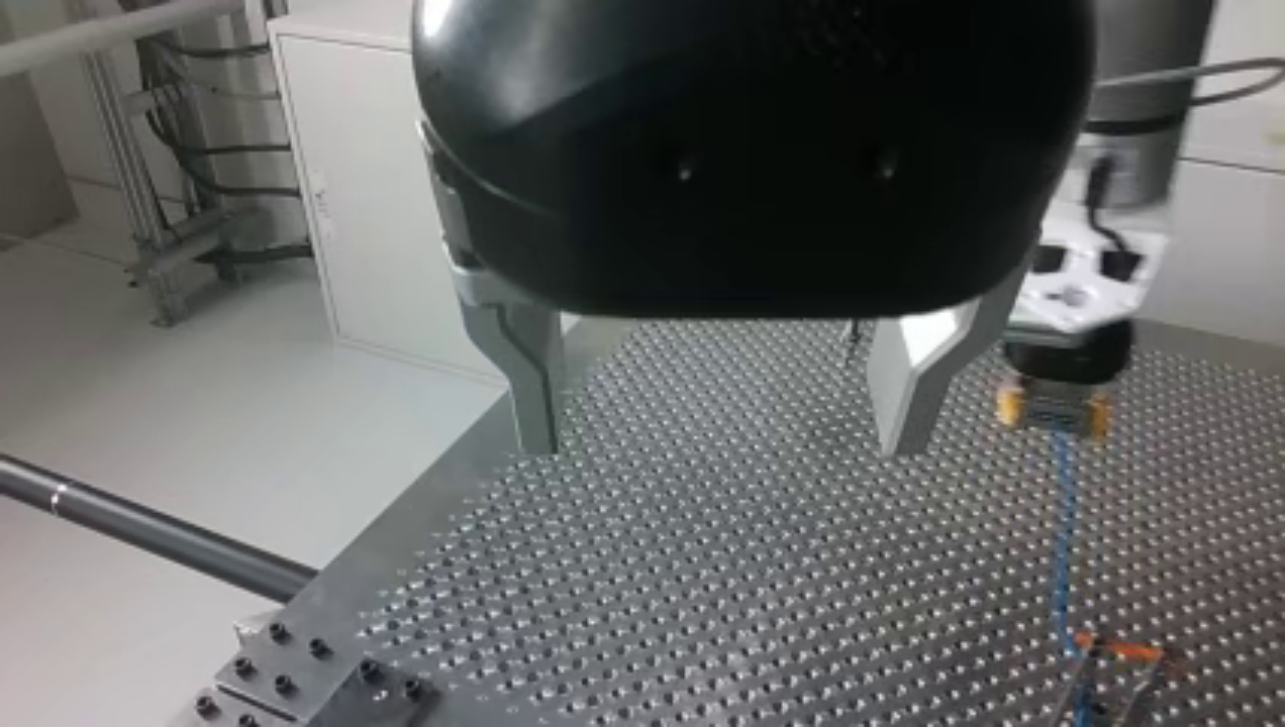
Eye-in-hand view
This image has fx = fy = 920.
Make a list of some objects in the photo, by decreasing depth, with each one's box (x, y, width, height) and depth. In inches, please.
- metal frame stand: [64, 0, 175, 327], 87.0 in
- white cabinet: [270, 0, 230, 379], 68.4 in
- black metal pipe: [0, 454, 315, 149], 25.9 in

